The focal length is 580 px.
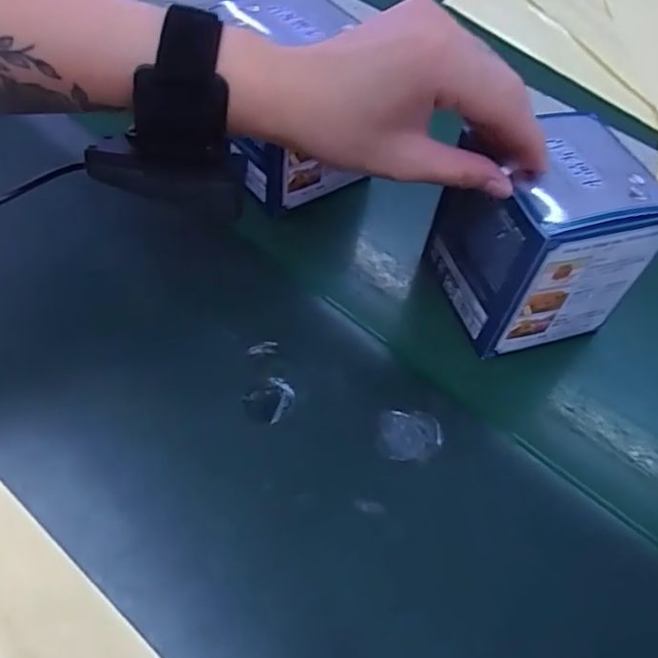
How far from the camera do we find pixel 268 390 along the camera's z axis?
0.939ft

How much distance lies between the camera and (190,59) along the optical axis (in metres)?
0.219

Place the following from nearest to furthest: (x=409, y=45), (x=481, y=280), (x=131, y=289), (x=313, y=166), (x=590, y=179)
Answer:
(x=409, y=45), (x=590, y=179), (x=481, y=280), (x=313, y=166), (x=131, y=289)

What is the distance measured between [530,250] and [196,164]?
0.153 meters

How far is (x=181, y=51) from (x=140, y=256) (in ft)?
0.596

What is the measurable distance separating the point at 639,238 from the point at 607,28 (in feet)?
1.278

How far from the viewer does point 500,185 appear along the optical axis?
254mm

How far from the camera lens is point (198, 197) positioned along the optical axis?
0.924ft

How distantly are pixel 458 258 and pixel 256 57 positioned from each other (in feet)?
0.483

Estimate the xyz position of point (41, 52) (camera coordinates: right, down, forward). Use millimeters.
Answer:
(-102, -98, 209)

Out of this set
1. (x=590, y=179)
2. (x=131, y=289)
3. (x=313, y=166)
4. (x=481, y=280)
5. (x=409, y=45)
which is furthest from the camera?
(x=131, y=289)

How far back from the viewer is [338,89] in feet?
0.722

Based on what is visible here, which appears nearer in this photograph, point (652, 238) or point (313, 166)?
point (652, 238)

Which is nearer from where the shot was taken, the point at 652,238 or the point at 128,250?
the point at 652,238

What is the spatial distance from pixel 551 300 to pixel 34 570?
0.249 meters

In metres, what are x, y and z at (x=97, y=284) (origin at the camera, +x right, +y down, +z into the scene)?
(-0.148, -0.029, 0.380)

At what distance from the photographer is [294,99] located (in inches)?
8.86

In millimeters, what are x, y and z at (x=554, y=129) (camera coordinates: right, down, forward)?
(114, -100, 287)

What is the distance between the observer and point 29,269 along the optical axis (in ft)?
1.195

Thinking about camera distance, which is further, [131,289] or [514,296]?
[131,289]

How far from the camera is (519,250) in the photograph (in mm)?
259

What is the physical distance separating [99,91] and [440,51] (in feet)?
0.420

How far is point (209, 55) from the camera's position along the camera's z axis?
221mm
